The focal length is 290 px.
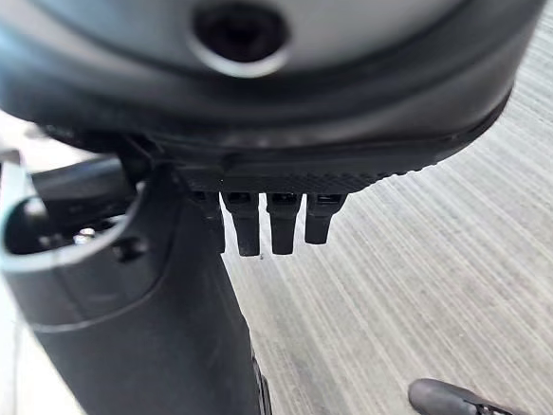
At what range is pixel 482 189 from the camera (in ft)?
1.770

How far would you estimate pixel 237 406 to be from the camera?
7.7 cm

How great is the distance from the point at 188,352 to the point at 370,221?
58.2 centimetres

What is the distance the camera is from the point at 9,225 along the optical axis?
52mm

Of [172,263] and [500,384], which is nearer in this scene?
[172,263]

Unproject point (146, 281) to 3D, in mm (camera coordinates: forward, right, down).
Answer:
(53, -24, 14)

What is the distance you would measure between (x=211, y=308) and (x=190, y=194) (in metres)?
0.027

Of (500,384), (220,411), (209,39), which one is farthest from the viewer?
(500,384)

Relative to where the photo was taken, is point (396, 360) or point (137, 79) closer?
point (137, 79)

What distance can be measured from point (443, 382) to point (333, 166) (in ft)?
1.761

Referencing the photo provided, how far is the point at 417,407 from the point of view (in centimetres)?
44.7

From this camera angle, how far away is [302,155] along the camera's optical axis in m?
0.064

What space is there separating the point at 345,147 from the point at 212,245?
3.9 centimetres

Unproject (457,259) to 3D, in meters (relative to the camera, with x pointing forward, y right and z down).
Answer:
(0.509, 0.322, 0.093)

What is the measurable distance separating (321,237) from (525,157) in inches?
22.65

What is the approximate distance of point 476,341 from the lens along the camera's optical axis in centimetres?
45.6

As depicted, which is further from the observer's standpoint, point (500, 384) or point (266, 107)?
point (500, 384)

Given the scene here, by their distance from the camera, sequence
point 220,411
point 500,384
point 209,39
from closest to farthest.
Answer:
point 209,39 < point 220,411 < point 500,384

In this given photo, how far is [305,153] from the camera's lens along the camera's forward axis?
0.063 meters

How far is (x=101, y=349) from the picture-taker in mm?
53

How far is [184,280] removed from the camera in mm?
59

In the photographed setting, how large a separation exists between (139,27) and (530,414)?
0.617 meters

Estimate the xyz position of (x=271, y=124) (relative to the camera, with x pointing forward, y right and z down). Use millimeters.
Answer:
(56, -1, -16)
